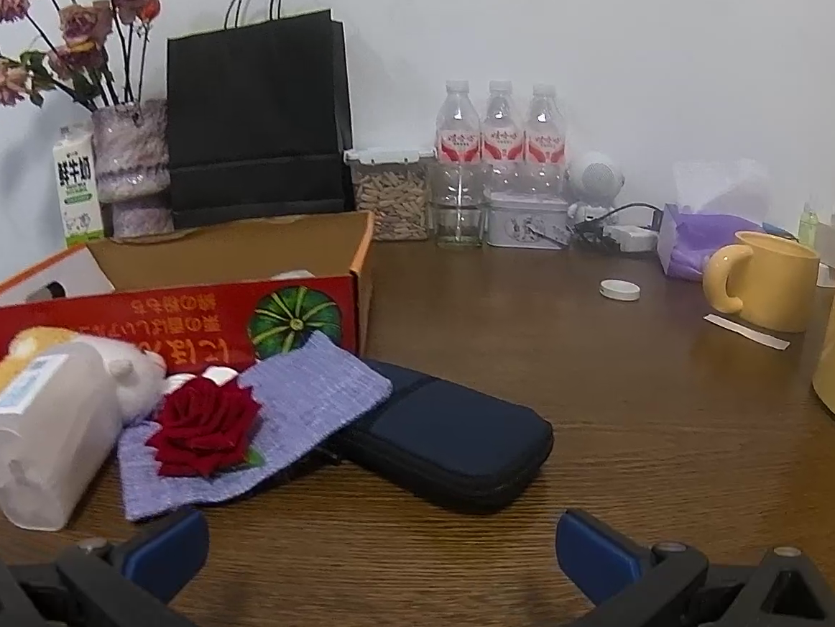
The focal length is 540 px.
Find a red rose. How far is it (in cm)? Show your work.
Position in the image: (208, 416)
Opposite edges: (199, 477), (208, 378)
Apparent size = √((208 − 199)² + (477 − 378)²) = 99 px
Real size ≈ 4.8 cm
Depth = focal length × real size ÷ apparent size = 540 × 4.8 ÷ 99 = 26.2 cm
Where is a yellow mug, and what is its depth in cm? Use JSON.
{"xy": [768, 291], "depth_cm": 39.6}
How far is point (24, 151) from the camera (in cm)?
78.2
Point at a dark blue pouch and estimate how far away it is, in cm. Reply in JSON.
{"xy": [447, 437], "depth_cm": 23.6}
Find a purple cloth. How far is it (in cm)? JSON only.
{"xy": [268, 420], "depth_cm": 26.6}
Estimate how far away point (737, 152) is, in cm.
67.2
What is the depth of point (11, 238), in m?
0.864
